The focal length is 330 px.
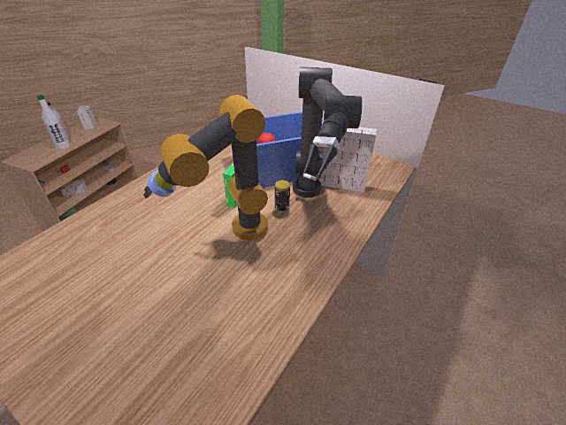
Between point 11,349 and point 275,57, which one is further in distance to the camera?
point 275,57

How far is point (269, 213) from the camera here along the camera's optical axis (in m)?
1.391

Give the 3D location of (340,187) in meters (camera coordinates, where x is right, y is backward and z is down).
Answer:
(0.262, -1.529, -0.116)

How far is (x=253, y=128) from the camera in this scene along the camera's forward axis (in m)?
0.996

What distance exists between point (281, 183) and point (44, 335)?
36.11 inches

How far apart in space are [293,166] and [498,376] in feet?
5.106

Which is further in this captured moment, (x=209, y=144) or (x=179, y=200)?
(x=179, y=200)

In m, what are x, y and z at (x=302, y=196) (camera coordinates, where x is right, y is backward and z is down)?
(0.084, -1.475, -0.073)

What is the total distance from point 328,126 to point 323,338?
4.442 feet

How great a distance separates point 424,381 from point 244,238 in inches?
50.21

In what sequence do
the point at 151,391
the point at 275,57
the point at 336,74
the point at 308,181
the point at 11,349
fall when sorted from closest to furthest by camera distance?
the point at 151,391, the point at 11,349, the point at 308,181, the point at 336,74, the point at 275,57

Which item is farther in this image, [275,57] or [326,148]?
[275,57]

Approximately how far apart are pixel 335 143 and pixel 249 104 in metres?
0.281

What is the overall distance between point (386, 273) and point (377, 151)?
0.926 metres

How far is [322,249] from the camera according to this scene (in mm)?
1239

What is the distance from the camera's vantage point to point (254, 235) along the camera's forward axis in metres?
1.253

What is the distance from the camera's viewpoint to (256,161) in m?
1.104

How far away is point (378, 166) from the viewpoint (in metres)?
1.690

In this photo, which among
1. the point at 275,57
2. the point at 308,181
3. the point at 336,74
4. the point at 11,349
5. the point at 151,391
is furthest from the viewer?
the point at 275,57

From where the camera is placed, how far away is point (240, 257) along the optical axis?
1203 millimetres

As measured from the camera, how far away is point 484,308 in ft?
6.845

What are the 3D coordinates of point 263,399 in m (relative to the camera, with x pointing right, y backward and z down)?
(-0.048, -0.838, 0.471)

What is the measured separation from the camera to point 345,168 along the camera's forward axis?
1.461 metres
